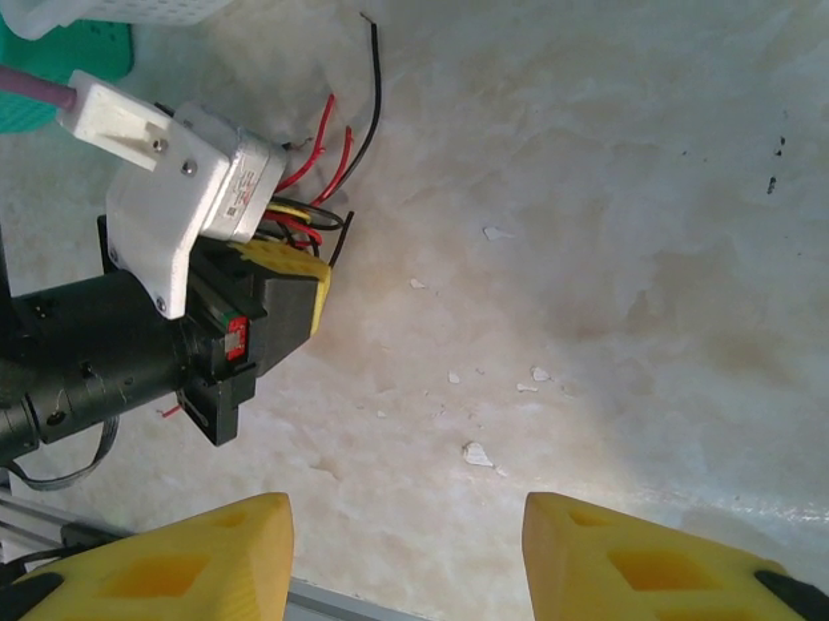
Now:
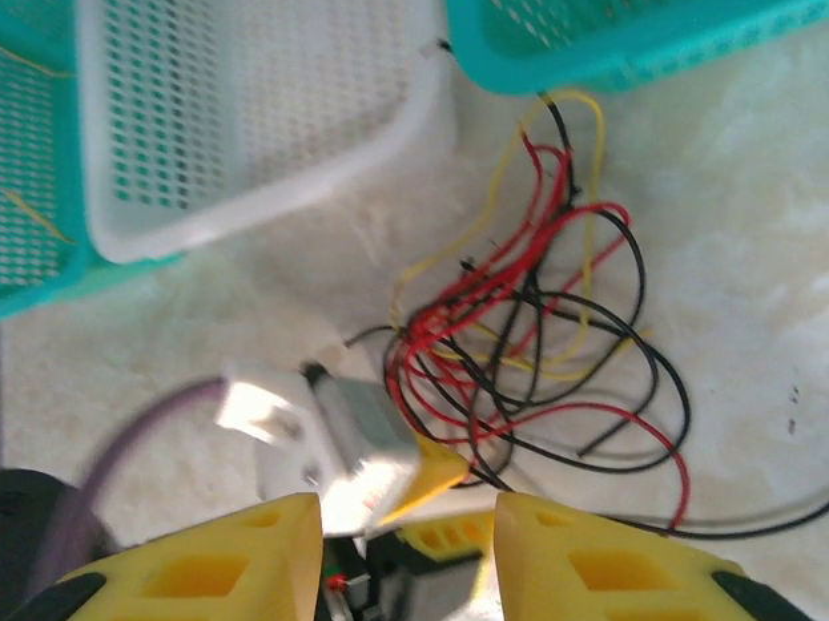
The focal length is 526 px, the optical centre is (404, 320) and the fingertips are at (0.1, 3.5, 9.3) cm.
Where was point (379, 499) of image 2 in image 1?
[251, 187]
